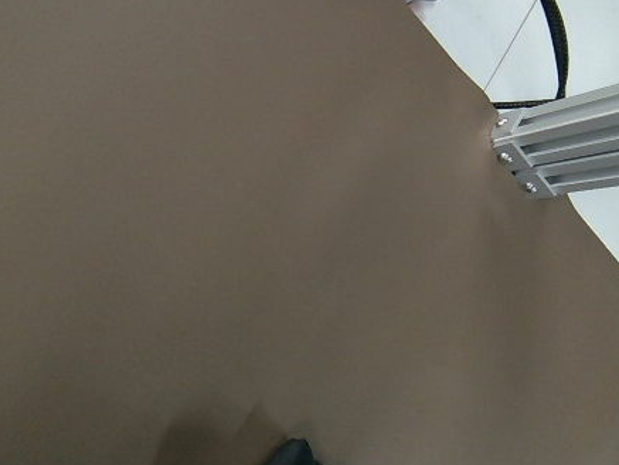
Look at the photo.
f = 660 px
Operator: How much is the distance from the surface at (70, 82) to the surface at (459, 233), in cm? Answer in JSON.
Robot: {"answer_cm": 24.9}
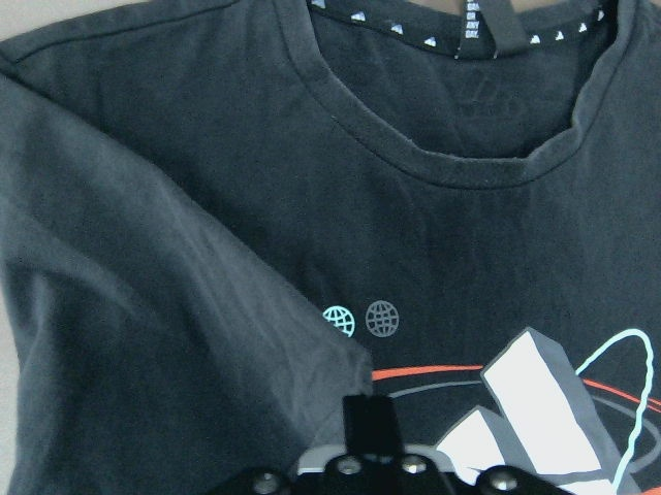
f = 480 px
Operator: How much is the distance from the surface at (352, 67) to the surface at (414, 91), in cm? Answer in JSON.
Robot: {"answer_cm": 3.6}
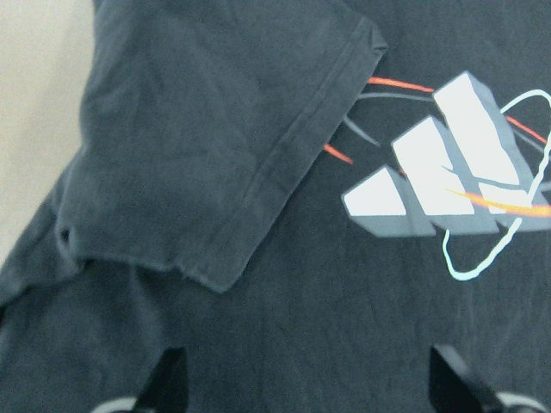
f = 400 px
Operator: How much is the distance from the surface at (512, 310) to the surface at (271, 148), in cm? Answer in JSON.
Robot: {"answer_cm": 20.3}
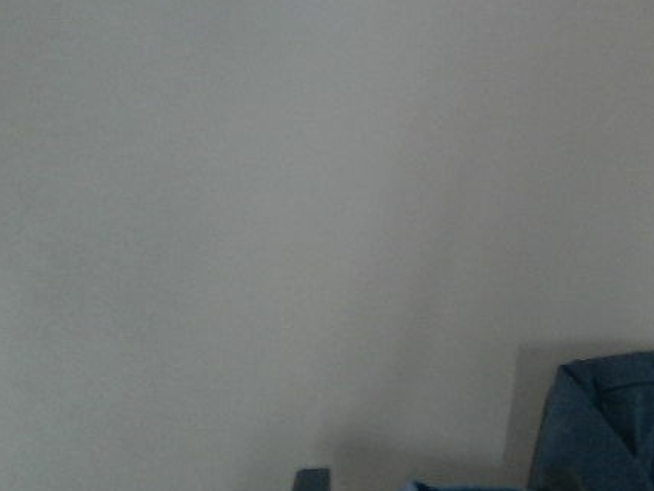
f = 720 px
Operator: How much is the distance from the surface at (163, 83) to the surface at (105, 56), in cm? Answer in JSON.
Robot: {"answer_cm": 1.9}
